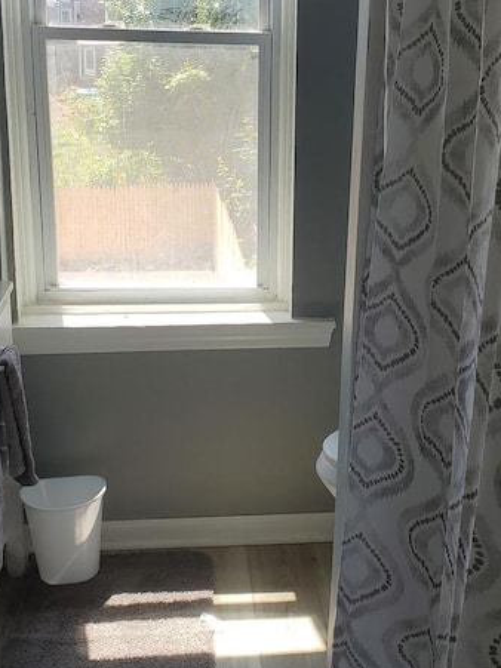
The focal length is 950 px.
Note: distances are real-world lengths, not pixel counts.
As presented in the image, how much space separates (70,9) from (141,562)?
1624mm

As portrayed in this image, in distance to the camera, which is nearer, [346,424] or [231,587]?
[346,424]

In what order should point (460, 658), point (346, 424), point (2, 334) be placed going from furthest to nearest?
point (2, 334)
point (346, 424)
point (460, 658)

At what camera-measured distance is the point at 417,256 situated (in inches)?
56.2

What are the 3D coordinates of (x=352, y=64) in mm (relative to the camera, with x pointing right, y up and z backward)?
(286, 762, -2618)

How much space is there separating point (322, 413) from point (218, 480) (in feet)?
1.25

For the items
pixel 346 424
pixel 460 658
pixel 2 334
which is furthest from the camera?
pixel 2 334

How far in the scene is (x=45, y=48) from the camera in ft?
8.72

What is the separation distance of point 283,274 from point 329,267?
15cm

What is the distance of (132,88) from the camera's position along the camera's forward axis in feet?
8.84

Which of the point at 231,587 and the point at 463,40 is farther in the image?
the point at 231,587

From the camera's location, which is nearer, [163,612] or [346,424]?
[346,424]

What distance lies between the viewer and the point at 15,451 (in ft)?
8.27

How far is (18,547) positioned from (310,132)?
57.3 inches

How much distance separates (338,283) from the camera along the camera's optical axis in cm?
282

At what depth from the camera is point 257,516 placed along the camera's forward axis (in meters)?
3.01

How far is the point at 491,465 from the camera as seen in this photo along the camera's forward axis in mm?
1032

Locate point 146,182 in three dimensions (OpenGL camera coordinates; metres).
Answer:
(-0.31, 0.45, -2.78)

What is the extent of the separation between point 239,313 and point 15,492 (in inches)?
32.1

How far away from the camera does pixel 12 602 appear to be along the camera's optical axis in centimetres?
272

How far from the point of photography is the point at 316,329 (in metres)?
2.80

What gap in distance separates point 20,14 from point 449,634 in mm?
2093

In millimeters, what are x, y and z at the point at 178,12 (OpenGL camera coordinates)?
(-203, 908, -2637)
